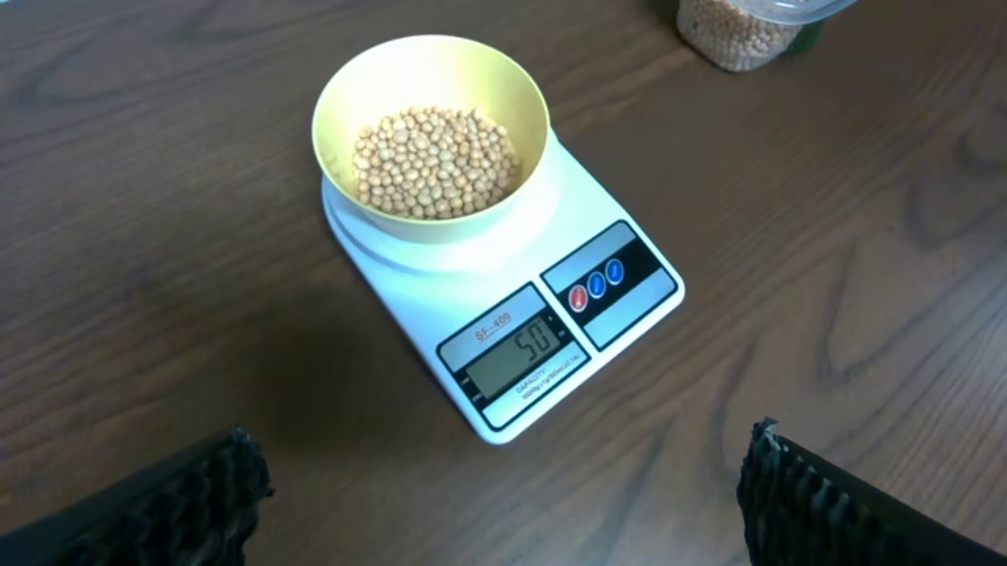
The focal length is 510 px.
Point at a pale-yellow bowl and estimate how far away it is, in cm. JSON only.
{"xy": [446, 71], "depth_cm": 29.3}
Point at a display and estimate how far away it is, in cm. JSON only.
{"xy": [529, 345], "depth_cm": 27.9}
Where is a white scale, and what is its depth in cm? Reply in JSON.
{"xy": [523, 304], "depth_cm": 28.6}
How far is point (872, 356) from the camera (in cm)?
31.5
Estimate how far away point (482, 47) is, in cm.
27.8
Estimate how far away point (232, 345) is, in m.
0.284
